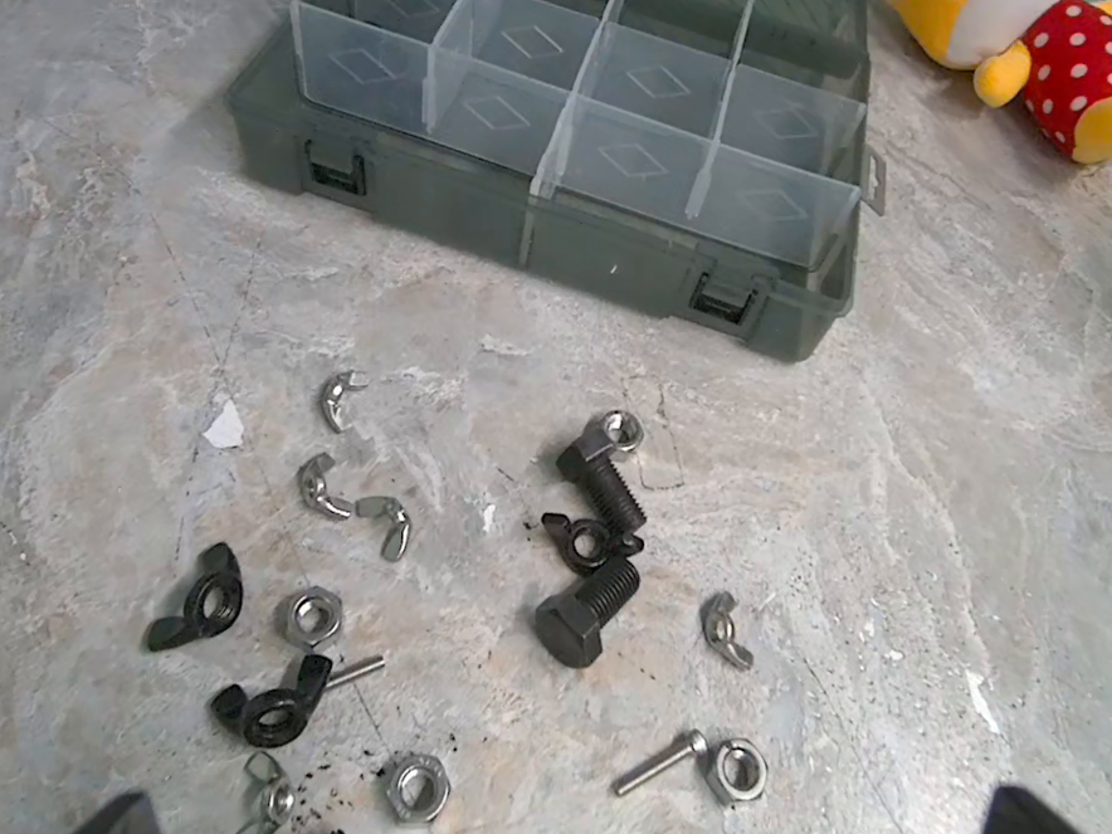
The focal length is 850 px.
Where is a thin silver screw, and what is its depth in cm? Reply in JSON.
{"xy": [686, 746], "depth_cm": 30.1}
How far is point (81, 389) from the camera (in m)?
0.346
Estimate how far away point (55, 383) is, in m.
0.345
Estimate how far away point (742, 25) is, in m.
0.481
